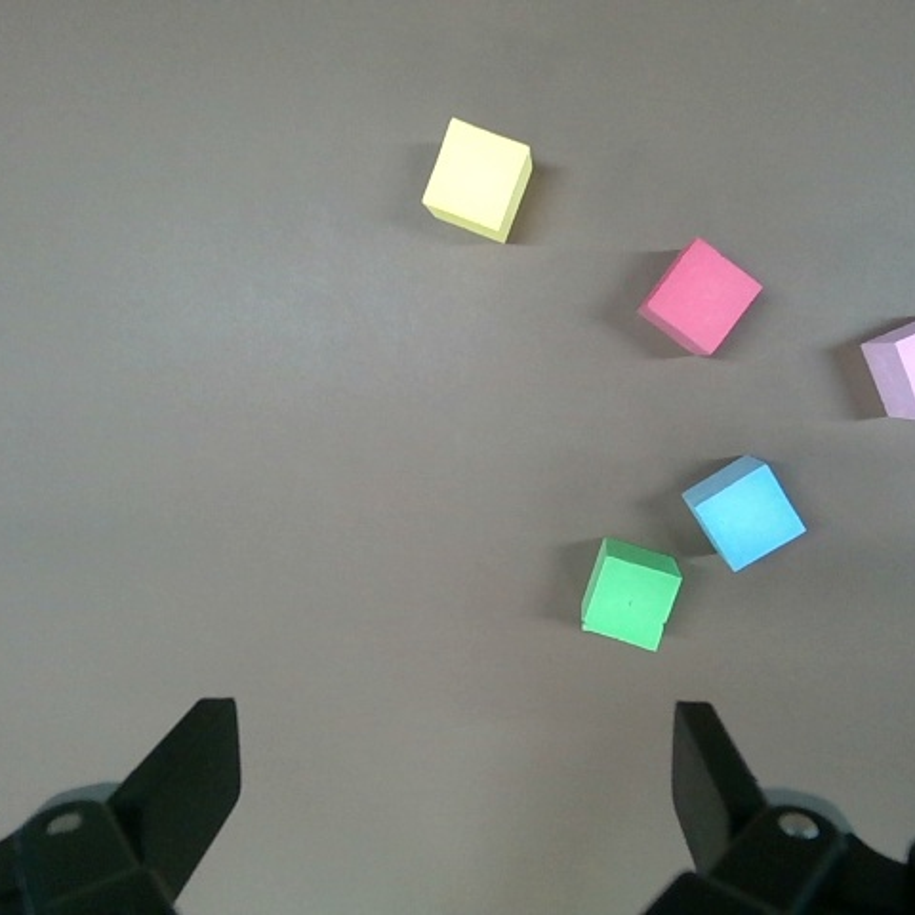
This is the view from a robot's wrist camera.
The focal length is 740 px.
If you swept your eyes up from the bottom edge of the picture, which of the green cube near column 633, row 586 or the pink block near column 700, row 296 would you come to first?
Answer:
the green cube
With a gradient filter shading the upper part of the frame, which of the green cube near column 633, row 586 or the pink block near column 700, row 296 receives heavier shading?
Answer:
the pink block
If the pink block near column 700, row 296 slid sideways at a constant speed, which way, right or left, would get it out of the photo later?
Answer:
left
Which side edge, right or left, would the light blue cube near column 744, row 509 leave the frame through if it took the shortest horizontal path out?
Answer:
right
